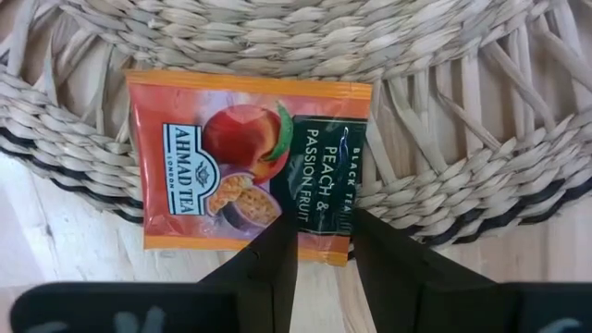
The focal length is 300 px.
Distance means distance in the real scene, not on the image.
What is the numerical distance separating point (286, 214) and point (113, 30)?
0.272ft

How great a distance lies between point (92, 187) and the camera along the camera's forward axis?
11.4 cm

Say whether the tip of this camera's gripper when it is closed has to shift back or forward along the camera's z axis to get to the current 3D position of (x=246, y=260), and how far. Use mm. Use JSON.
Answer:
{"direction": "back", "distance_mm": 41}

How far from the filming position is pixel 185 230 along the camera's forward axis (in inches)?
4.21

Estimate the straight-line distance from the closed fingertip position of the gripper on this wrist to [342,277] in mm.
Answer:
26

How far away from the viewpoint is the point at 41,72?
106 millimetres

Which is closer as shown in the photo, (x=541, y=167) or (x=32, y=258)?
(x=541, y=167)

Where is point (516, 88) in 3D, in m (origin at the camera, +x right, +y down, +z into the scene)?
(0.066, -0.024, 0.090)

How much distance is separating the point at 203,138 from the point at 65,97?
56mm

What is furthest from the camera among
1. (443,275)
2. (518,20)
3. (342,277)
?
(342,277)

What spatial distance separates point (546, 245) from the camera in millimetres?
105

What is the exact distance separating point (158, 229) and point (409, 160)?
0.09 meters

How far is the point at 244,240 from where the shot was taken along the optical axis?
10.7cm

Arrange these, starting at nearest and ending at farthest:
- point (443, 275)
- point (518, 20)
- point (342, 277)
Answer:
point (443, 275)
point (518, 20)
point (342, 277)

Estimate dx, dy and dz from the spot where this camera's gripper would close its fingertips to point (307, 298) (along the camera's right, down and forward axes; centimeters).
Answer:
(-0.6, 3.4, 1.2)

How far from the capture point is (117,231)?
0.405ft

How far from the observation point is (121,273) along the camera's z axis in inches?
5.05

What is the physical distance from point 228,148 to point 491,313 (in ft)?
0.26

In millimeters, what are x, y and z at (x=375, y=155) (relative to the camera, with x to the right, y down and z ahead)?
(26, -4, 99)

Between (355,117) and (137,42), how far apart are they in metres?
0.07

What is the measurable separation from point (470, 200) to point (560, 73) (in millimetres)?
45

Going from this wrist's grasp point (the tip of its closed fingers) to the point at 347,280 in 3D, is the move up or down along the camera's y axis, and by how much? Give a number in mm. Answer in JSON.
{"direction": "down", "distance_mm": 25}

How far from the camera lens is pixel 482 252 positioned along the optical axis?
0.351ft

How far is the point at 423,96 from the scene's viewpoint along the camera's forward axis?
9.4 centimetres

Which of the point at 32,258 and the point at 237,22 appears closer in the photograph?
the point at 237,22

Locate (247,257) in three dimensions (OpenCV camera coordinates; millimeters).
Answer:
(-11, 21, 69)
